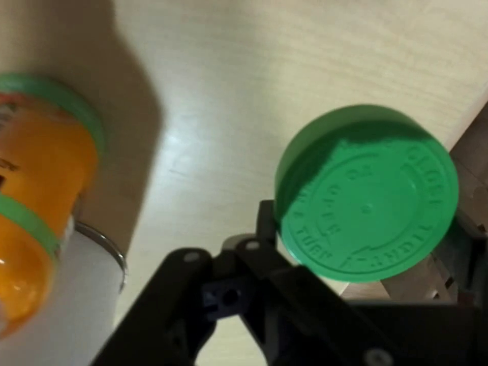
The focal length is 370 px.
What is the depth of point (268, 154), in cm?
33.0
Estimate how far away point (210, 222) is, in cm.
35.8
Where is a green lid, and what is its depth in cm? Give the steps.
Location: (367, 203)
Edges: (275, 193), (458, 193)
Size in pixels = 458 - 275 = 183 px
Physical size ~ 6.8 cm
Distance from the camera = focal length * physical size / size in pixels = 370 * 6.8 / 183 = 13.7 cm
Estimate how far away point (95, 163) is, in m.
0.25
